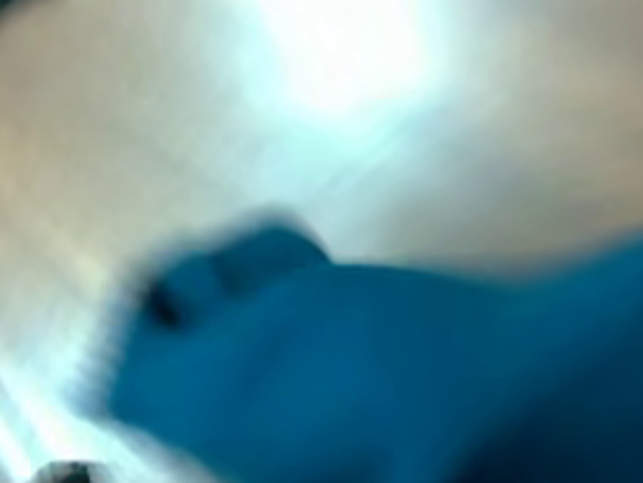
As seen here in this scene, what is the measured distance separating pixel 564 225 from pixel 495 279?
30 millimetres

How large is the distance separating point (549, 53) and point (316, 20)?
0.322 ft

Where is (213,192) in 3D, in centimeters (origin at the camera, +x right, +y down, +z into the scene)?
(-4.8, -2.2, 33.4)

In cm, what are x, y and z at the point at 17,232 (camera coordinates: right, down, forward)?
(-15.5, -0.5, 37.8)

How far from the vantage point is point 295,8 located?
1.087 ft

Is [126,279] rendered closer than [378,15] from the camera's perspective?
No

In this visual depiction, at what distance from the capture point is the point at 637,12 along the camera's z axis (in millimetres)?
275

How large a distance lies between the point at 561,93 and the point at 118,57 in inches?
8.19

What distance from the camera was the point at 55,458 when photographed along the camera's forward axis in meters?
0.35

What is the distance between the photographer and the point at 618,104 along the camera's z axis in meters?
0.27

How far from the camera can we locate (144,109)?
35.6cm

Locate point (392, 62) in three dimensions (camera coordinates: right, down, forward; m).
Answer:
(0.028, -0.072, 0.309)

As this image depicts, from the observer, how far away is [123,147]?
35.8cm

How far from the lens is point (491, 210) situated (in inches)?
11.20

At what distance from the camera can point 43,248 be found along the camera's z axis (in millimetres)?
369

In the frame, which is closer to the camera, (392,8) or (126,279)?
(392,8)

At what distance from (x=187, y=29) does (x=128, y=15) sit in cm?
3.9

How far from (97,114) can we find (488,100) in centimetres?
18.9

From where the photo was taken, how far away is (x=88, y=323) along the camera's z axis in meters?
0.35

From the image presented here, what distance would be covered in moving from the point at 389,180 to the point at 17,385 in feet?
0.68
